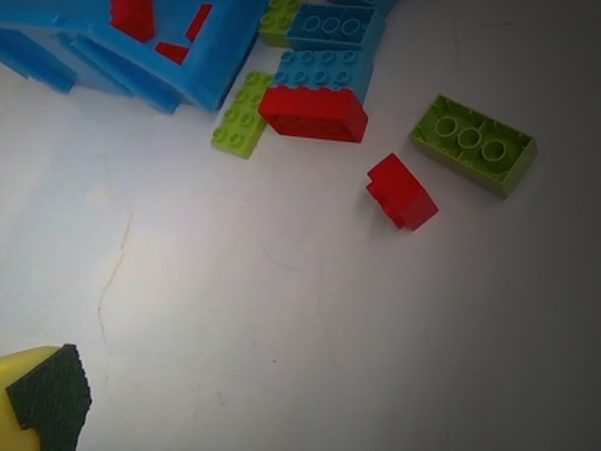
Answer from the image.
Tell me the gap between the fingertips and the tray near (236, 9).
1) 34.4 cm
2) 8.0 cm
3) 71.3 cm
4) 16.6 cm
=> 1
